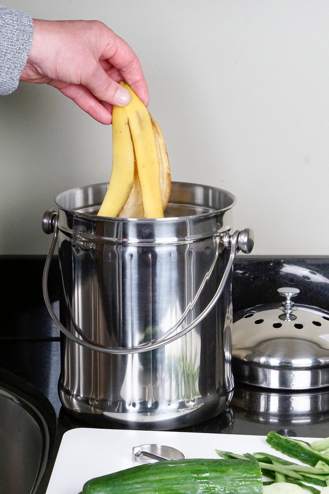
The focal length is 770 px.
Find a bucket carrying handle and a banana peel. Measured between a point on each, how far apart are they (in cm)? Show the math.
Bucket carrying handle: pixel (227, 241), depth ≈ 75.9 cm
Banana peel: pixel (145, 168), depth ≈ 76.9 cm
Offset in the image plane ≈ 10.9 cm
Depth offset = 76.9 - 75.9 = 1.0 cm
Total distance = √(offset in the image plane² + depth offset²) = √(10.9² + 1.0²) = 10.9 cm
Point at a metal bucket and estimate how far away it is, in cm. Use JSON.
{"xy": [145, 307], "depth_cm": 73.4}
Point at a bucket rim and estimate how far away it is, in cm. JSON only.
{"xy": [146, 219], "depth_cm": 71.0}
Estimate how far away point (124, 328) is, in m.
0.740
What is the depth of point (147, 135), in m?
0.774
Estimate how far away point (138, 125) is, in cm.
77.6
